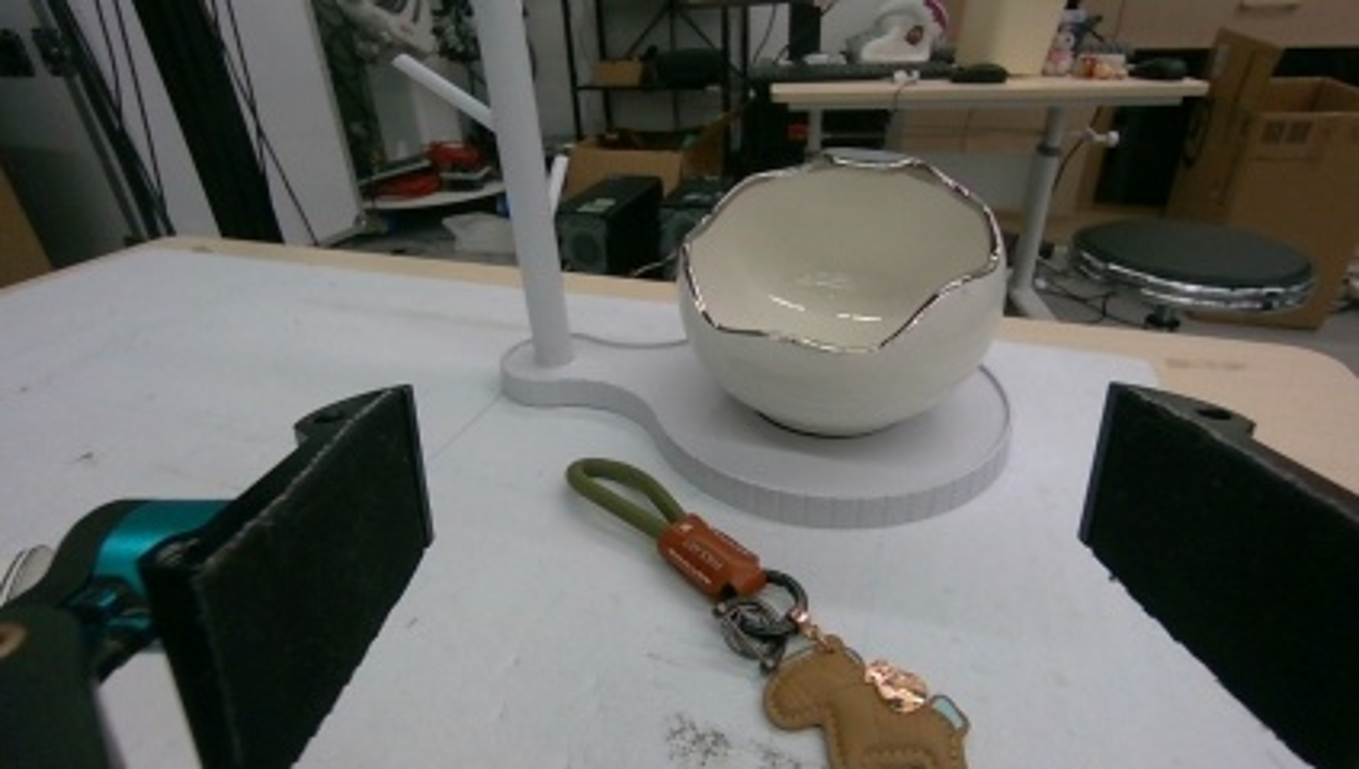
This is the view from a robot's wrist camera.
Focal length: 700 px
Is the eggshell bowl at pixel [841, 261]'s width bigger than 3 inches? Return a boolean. true
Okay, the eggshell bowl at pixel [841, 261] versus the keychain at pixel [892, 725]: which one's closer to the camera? the keychain
